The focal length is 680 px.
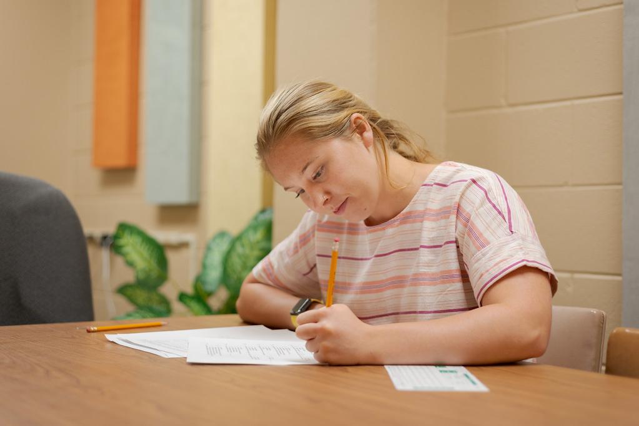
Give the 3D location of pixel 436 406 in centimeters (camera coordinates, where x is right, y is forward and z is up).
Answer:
(13, 77, -22)

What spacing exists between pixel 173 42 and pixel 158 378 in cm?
265

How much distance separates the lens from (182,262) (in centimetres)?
336

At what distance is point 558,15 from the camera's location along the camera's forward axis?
204 cm

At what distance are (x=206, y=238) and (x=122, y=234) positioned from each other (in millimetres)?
464

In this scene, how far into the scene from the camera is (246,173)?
293cm

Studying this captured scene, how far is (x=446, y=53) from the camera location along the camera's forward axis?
235 centimetres

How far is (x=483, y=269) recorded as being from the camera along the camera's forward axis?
1173 millimetres

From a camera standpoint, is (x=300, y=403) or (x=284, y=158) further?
(x=284, y=158)

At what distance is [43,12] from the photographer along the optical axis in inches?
157

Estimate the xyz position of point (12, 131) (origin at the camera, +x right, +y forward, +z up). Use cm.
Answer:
(-174, 385, 46)

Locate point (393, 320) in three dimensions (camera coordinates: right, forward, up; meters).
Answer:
(0.16, 1.48, -0.24)

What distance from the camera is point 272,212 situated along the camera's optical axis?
2686 mm

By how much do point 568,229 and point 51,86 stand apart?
125 inches

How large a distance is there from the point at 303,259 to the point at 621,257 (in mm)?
880

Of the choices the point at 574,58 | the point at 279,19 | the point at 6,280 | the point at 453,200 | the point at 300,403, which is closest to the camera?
the point at 300,403

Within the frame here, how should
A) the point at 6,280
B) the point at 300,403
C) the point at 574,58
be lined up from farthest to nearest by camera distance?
the point at 574,58 → the point at 6,280 → the point at 300,403

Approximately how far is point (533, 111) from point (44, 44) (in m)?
3.02

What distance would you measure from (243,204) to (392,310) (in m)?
1.54

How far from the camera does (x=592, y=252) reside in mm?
1947

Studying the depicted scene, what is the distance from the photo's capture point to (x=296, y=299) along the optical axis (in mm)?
1555

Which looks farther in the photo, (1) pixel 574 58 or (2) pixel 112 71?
(2) pixel 112 71

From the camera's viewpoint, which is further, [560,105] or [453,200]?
[560,105]
